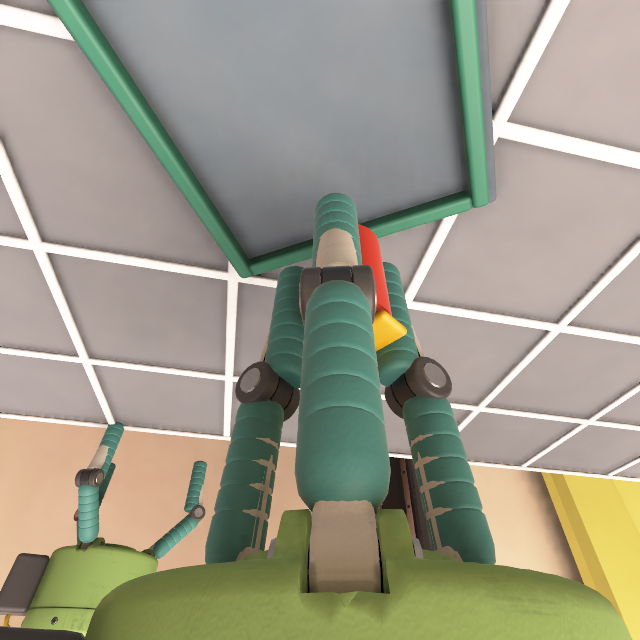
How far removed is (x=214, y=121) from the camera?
145 millimetres

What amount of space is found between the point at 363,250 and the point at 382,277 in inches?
0.43

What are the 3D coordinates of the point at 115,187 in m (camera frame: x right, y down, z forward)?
(-0.094, -0.061, 0.174)

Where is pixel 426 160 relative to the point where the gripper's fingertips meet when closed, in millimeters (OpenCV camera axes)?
(37, -50, 23)

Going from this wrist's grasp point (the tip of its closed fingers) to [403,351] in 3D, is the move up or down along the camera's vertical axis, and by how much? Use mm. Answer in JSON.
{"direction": "down", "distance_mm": 24}

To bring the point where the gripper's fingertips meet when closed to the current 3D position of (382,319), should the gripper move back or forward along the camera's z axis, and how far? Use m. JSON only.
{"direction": "back", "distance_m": 0.027}

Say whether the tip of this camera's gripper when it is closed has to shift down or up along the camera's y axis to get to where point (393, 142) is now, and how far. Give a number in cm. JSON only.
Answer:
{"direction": "up", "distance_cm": 5.5}

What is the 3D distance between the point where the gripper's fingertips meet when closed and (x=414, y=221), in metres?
0.057

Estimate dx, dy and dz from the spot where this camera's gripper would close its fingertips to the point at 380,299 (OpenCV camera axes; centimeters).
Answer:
(1.1, 0.9, -2.5)

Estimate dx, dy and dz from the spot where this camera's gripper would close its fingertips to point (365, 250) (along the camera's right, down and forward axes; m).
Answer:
(0.008, -0.007, -0.011)

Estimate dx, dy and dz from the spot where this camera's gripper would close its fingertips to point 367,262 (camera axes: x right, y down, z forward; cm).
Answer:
(0.8, -0.3, -1.5)

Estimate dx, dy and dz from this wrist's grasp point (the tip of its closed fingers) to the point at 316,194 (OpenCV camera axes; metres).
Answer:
(-0.008, -0.040, 0.034)

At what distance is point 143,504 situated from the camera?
3.309 feet

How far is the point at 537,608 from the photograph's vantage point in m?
0.038

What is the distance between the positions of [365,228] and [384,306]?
0.120 feet

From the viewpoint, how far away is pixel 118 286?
0.717ft

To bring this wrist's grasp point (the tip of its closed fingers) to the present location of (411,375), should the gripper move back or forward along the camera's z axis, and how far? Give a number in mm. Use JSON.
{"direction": "back", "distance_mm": 25}

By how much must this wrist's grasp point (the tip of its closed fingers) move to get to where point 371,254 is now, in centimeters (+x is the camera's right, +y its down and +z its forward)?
(1.0, -0.6, -1.1)

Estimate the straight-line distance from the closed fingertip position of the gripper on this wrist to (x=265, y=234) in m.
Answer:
0.065
